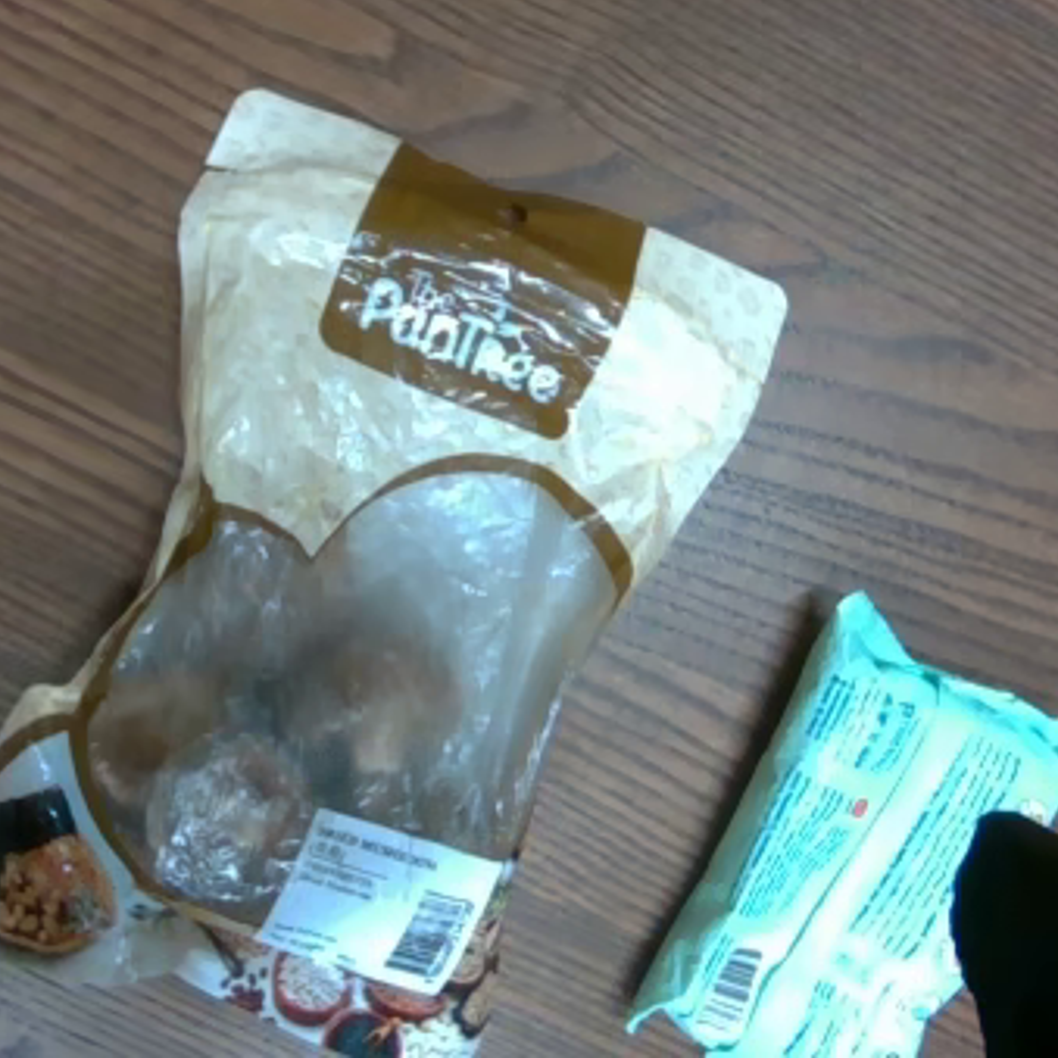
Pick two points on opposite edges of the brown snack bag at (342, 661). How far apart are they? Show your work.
Actual span ≈ 20.9 cm
Endpoints: (222, 996), (510, 194)
Apparent span = √((510 − 222)² + (996 − 194)²) = 852 px
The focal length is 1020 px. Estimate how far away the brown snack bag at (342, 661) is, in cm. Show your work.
Distance = focal length × actual span / apparent span = 1020 × 20.9 / 852 = 25.0 cm
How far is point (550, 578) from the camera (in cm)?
25.7
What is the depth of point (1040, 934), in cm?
8.3
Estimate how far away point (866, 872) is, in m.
0.26
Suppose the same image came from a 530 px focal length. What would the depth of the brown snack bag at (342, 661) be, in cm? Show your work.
Distance = focal length × actual span / apparent span = 530 × 20.9 / 852 = 13.0 cm
